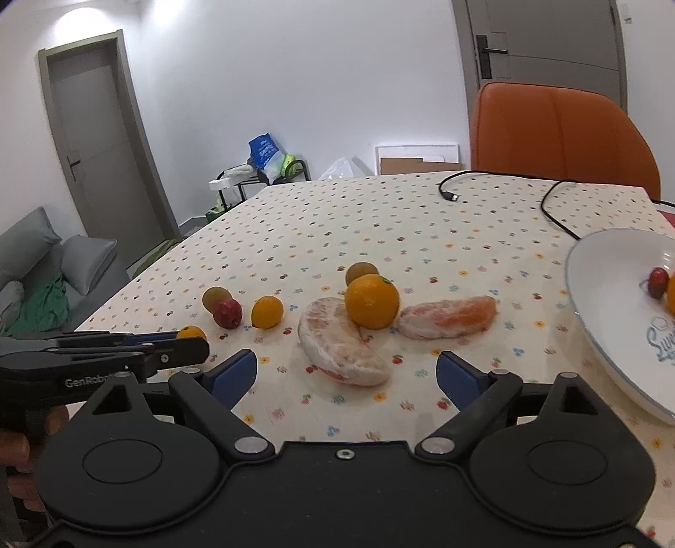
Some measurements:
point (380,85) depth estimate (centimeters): 147.3
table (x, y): (379,218)
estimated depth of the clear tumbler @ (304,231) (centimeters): No clear tumbler visible
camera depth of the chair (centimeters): 48.9
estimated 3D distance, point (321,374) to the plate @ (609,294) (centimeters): 22.7
